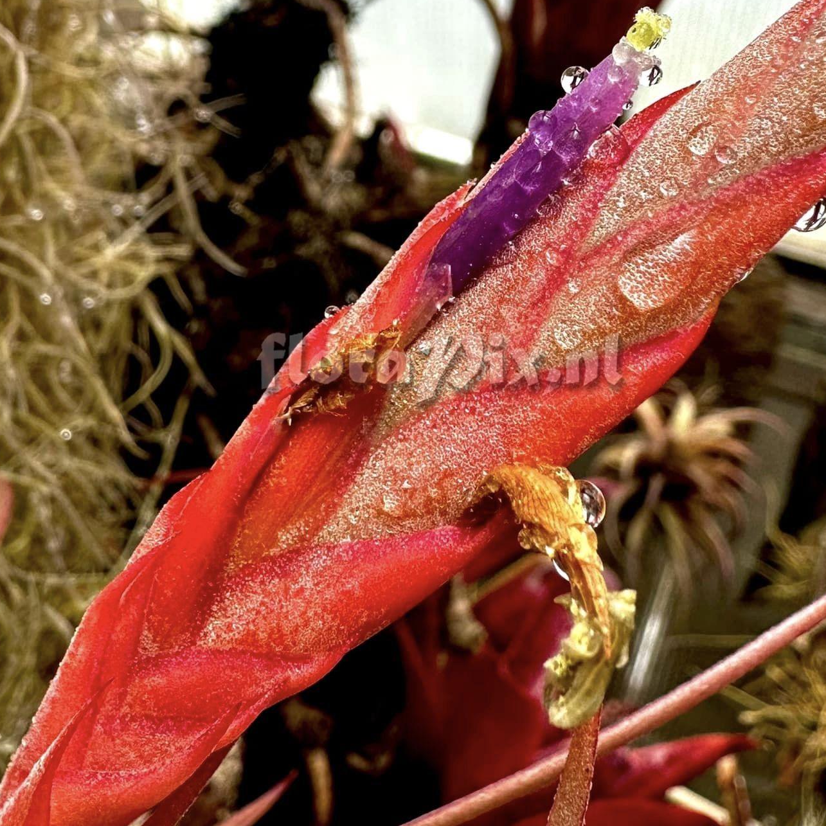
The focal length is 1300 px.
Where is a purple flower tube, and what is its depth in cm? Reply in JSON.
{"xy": [544, 157], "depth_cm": 9.0}
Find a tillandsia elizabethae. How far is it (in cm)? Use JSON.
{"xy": [438, 453], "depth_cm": 8.8}
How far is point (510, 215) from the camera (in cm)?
9.1
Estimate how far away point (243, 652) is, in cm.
8.8
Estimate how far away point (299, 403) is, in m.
0.09
